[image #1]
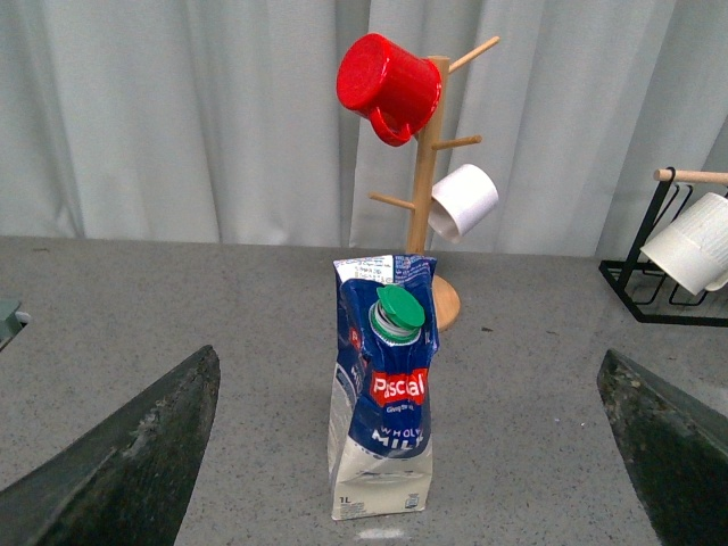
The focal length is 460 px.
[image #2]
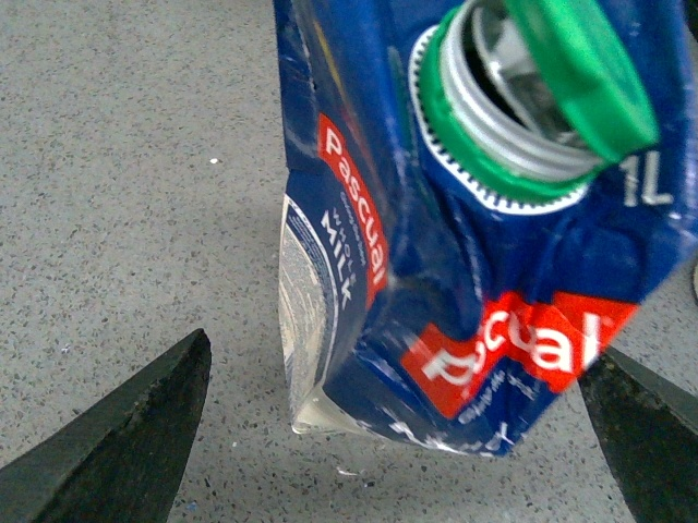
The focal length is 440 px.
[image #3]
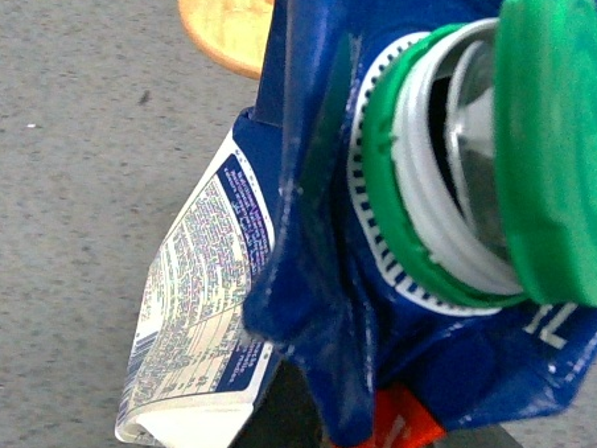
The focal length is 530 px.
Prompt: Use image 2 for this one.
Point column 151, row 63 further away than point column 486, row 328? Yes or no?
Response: Yes

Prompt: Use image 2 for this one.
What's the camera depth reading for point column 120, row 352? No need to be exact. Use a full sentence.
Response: Point column 120, row 352 has a depth from the camera of 218 millimeters.

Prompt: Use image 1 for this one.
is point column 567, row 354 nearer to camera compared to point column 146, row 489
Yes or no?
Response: No

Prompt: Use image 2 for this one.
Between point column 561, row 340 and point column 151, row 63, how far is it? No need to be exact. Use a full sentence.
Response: The segment joining point column 151, row 63 and point column 561, row 340 has a length of 349 millimeters.

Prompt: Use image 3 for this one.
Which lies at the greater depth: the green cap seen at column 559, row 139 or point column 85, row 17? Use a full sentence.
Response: When the green cap seen at column 559, row 139 and point column 85, row 17 are compared by camera distance, the farther is point column 85, row 17.

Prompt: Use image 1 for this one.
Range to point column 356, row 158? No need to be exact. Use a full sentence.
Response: Looking through the camera, point column 356, row 158 is about 619 millimeters away.

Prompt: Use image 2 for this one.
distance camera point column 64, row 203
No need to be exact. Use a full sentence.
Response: From where the picture was taken, point column 64, row 203 is about 255 millimeters away.

